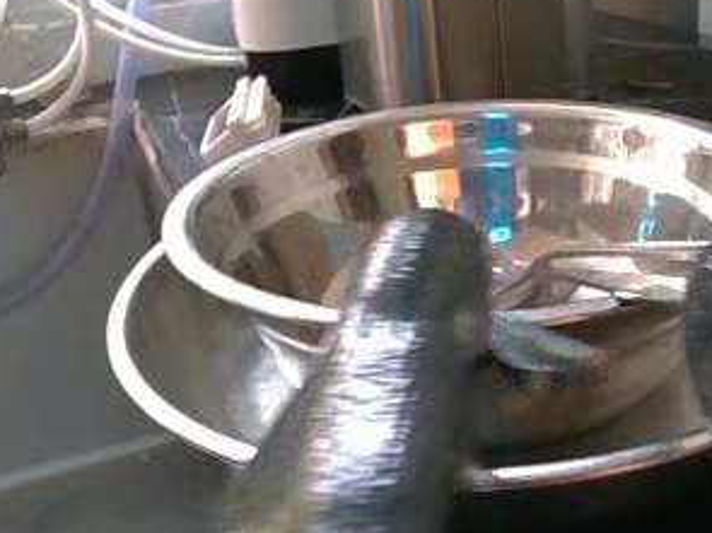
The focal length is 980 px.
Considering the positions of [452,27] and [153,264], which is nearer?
[153,264]

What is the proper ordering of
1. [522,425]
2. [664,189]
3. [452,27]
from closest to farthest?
1. [522,425]
2. [664,189]
3. [452,27]

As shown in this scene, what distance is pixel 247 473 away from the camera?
66 mm

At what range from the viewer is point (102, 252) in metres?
0.59

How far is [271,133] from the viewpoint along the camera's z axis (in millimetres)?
443

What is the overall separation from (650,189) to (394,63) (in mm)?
205

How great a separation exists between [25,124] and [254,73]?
0.14 m

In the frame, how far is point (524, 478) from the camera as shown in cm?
17.1

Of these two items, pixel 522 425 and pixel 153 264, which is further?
pixel 153 264

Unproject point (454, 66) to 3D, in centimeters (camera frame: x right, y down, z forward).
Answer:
(4.6, -9.2, 43.3)

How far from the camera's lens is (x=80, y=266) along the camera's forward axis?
59.4cm

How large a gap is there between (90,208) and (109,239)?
24mm

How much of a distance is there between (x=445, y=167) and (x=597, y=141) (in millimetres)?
45

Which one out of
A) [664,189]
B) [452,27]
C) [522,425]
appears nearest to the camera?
[522,425]

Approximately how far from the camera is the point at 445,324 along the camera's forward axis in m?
0.08

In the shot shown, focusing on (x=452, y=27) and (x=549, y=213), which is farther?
(x=452, y=27)

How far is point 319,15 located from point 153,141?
4.44 inches

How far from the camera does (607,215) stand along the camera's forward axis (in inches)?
10.15

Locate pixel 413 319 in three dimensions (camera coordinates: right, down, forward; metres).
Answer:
(0.005, 0.004, 0.077)

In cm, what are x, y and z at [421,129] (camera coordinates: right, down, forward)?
(2.0, -4.1, 28.4)

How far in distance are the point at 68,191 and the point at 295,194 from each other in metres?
0.34

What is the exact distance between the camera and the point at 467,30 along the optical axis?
1.407 ft

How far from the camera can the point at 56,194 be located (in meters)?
0.58
